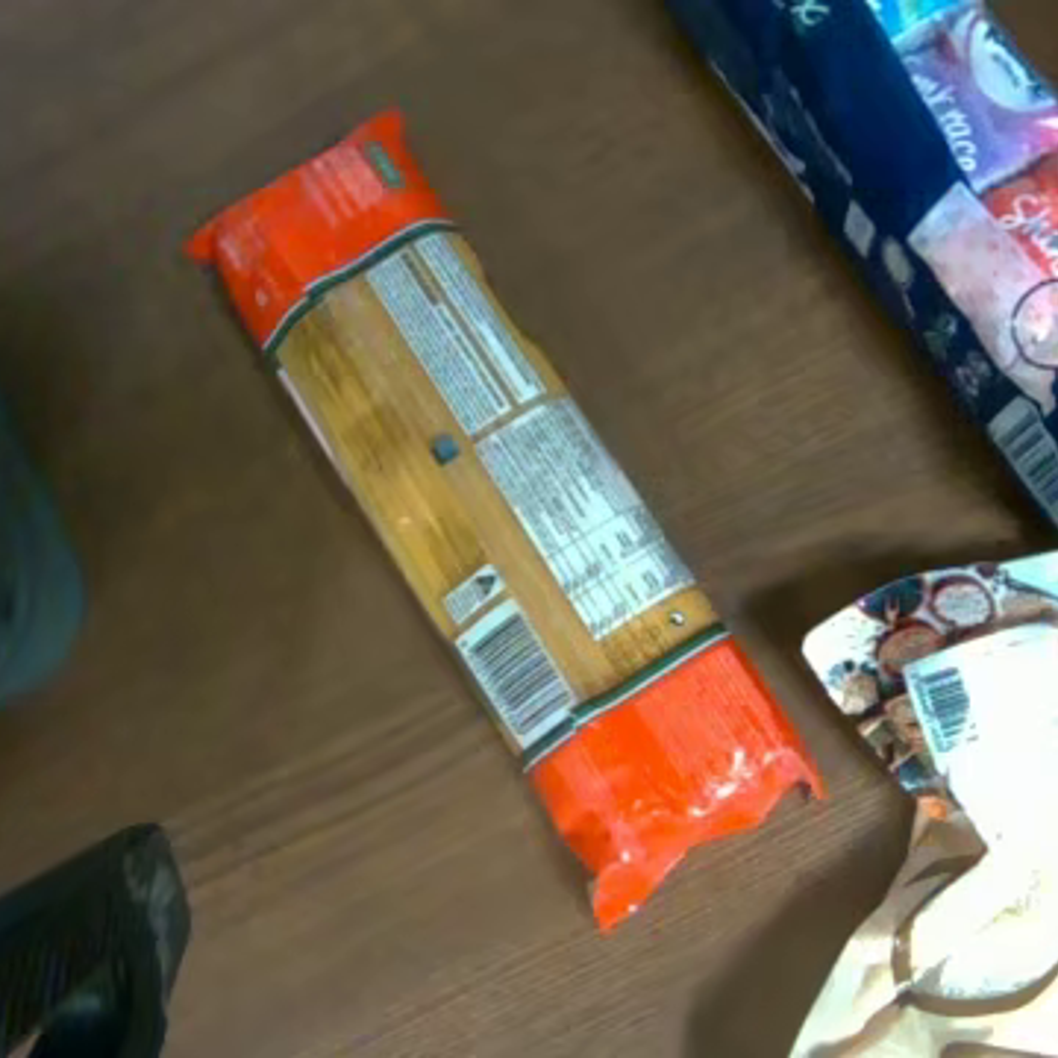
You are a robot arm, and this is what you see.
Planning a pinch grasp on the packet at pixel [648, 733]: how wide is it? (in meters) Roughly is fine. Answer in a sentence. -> The packet at pixel [648, 733] has a width of 0.08 m.
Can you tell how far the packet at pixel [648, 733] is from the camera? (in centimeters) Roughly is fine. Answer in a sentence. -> The packet at pixel [648, 733] sits 31 cm from the camera.
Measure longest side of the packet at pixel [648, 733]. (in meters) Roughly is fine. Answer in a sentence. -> The maximum extent of the packet at pixel [648, 733] is roughly 0.28 m.
